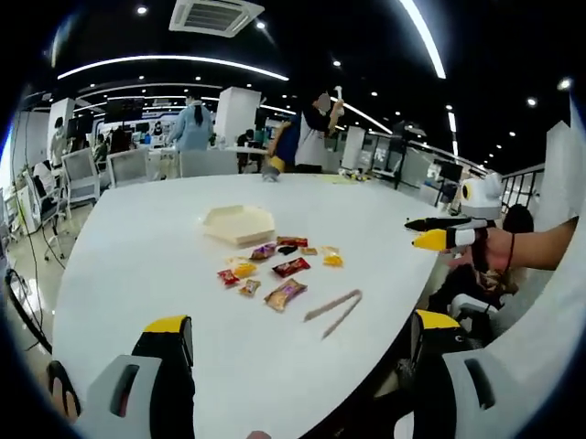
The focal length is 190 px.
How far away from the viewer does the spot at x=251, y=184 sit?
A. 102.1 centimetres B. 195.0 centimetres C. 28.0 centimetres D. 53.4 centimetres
A
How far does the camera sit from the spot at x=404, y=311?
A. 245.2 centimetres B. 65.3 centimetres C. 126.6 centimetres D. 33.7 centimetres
D
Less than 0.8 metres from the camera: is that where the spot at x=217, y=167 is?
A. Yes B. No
B
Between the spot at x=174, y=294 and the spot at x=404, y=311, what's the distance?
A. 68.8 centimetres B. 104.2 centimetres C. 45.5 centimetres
C
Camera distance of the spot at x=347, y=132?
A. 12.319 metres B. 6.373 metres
B
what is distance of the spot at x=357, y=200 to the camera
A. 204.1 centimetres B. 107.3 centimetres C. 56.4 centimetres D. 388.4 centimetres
B
